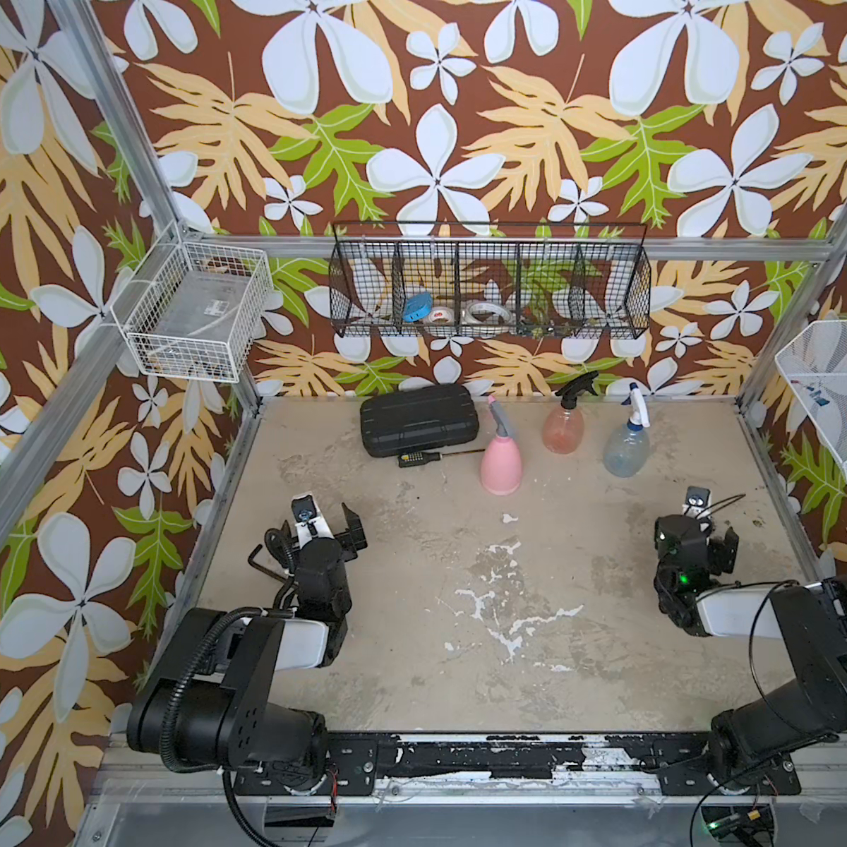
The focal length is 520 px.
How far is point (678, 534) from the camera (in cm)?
73.4
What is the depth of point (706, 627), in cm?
67.9
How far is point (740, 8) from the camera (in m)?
0.699
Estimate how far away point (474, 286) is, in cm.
100.3
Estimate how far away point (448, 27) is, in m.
0.712
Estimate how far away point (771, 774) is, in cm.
74.8
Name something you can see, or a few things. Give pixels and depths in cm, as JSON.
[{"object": "blue white spray nozzle", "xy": [637, 402], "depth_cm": 98.9}, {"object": "black plastic case", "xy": [413, 419], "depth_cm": 111.8}, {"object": "white tape roll in basket", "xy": [482, 312], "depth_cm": 100.2}, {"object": "blue round item in basket", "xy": [416, 307], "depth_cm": 96.8}, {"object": "black yellow screwdriver", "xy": [405, 459], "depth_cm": 109.2}, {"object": "black base rail", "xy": [329, 768], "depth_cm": 75.0}]
